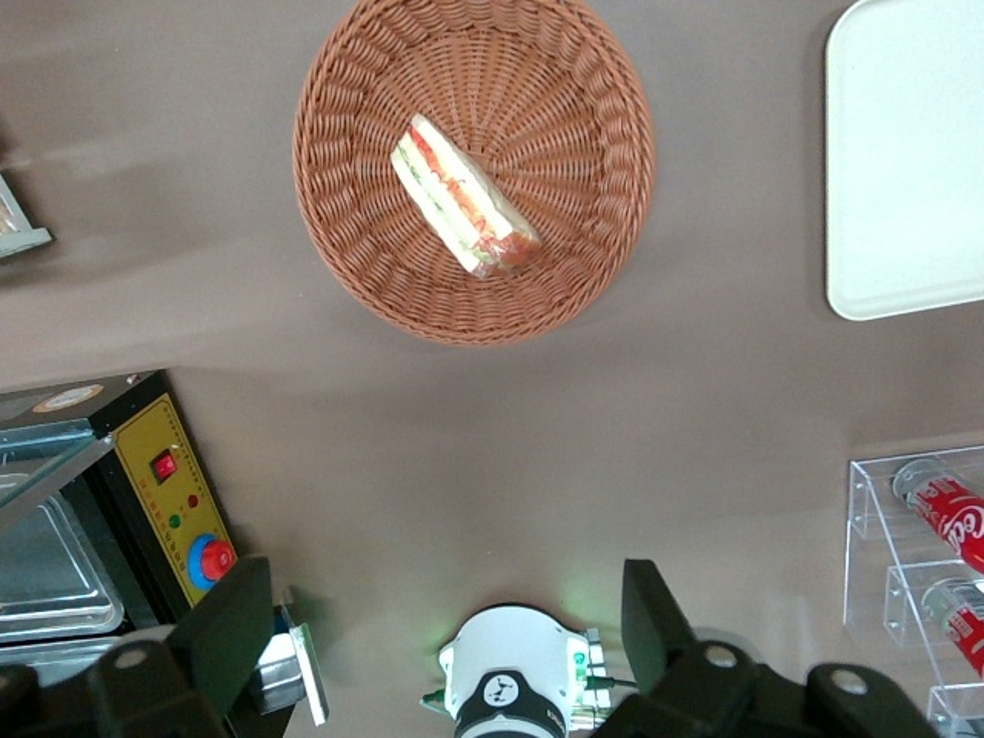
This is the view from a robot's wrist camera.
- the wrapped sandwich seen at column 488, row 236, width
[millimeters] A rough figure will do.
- ~55 millimeters
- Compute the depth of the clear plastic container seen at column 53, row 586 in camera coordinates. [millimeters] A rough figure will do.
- ~588 millimeters
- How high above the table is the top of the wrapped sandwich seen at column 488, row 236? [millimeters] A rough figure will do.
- ~127 millimeters
